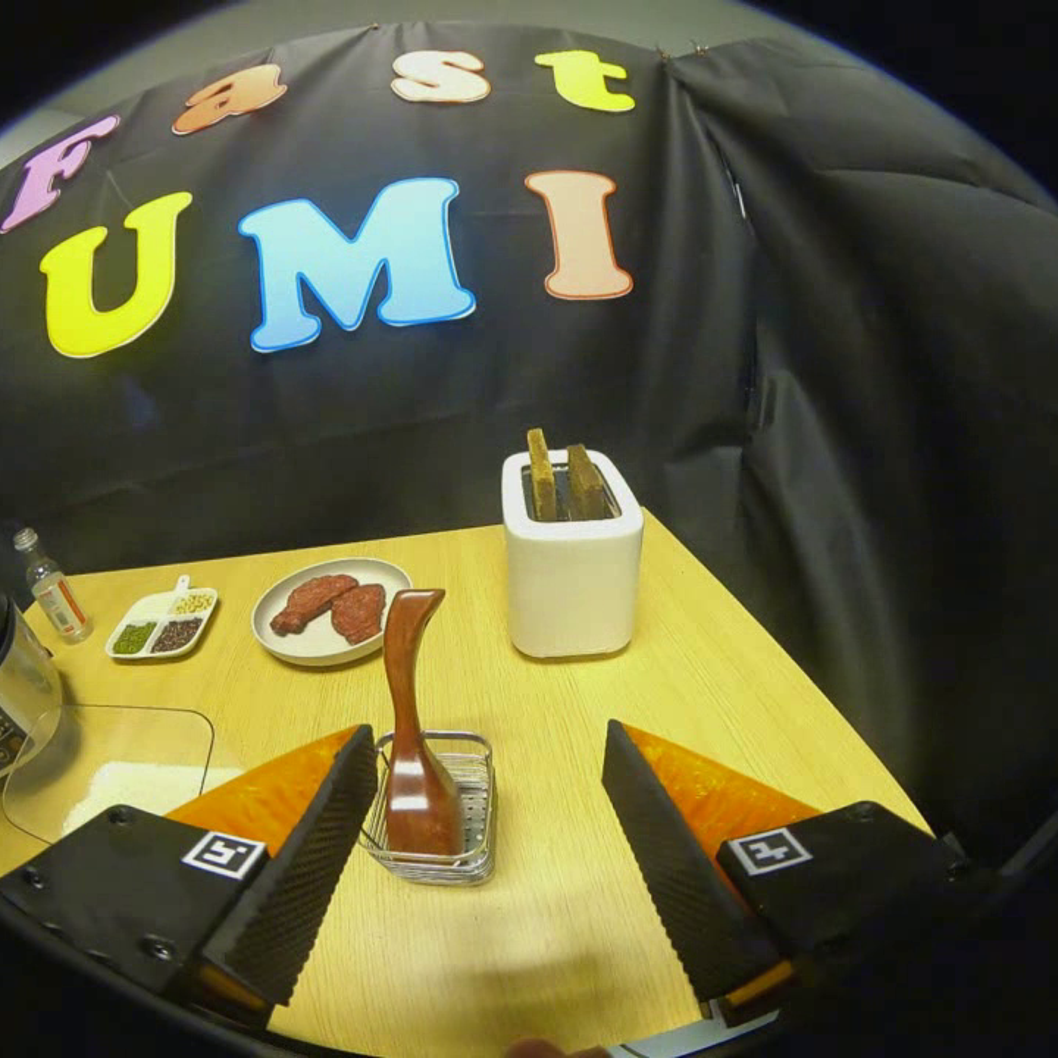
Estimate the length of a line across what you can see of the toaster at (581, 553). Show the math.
Physical size: about 11.3 cm
Opposite edges: (508, 556), (640, 551)
Apparent size = sqrt((640 - 508)^2 + (556 - 551)^2) = 132 px
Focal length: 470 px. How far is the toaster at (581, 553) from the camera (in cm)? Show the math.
Depth = focal length * physical size / apparent size = 470 * 11.3 / 132 = 40.2 cm
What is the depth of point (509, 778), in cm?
31.9
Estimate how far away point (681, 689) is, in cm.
38.4
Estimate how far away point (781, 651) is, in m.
0.405
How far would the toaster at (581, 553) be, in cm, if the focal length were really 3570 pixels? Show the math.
Depth = focal length * physical size / apparent size = 3570 * 11.3 / 132 = 305.6 cm
